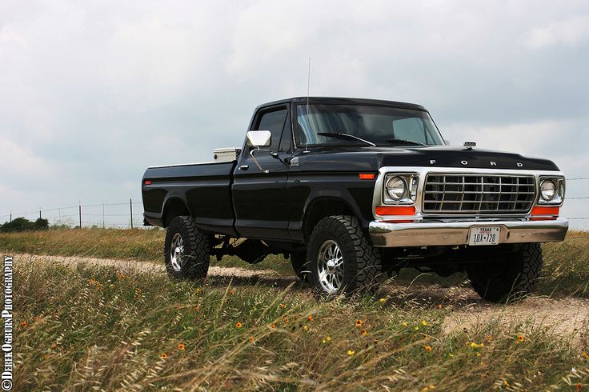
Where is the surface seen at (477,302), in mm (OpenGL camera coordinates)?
(2076, -1213, -8477)

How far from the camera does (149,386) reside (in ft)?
13.5

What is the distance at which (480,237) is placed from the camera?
7.03m

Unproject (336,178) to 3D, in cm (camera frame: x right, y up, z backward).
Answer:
(40, 17, -708)

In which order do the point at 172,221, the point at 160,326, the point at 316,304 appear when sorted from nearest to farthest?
the point at 160,326
the point at 316,304
the point at 172,221

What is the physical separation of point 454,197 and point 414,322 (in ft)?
5.81

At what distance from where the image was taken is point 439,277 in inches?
400

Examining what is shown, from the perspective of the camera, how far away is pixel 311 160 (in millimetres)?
7492

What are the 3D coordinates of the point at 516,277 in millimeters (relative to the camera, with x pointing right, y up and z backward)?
(2431, -889, -8172)

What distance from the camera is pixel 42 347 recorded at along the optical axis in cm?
490

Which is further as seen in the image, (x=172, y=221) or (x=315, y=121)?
(x=172, y=221)

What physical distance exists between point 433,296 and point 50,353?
5207 millimetres

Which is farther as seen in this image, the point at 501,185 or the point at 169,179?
the point at 169,179

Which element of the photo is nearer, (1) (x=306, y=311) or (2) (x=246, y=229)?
(1) (x=306, y=311)

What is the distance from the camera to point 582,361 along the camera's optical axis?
194 inches

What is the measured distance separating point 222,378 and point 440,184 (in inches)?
134

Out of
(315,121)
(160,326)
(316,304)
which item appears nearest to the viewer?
(160,326)

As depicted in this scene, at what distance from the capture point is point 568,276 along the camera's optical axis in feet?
31.4

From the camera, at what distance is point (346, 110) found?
8281mm

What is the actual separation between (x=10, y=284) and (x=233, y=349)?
1736 mm

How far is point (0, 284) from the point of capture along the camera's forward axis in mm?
7145

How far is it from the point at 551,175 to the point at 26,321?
5239mm

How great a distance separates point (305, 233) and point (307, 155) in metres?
0.81
